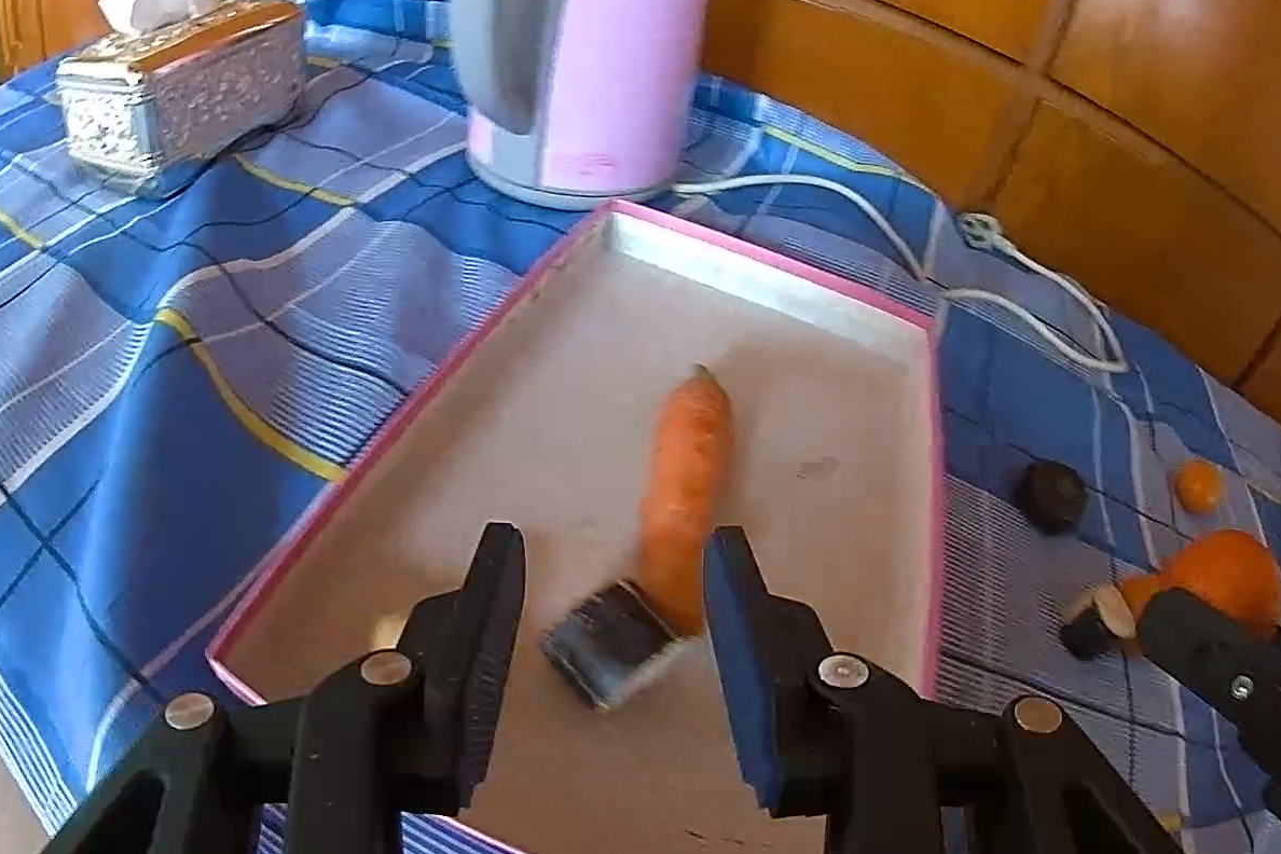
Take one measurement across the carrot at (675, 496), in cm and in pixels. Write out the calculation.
Real size ≈ 2.4 cm
Edges: (645, 492), (714, 503)
Size in pixels = √((714 − 645)² + (503 − 492)²) = 70 px
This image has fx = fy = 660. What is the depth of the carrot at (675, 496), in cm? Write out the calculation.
Depth = focal length × real size / size in pixels = 660 × 2.4 / 70 = 22.6 cm
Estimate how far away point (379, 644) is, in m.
0.174
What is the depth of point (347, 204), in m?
0.364
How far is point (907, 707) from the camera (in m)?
0.068
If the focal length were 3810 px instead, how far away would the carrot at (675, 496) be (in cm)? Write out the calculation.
Depth = focal length × real size / size in pixels = 3810 × 2.4 / 70 = 130.6 cm
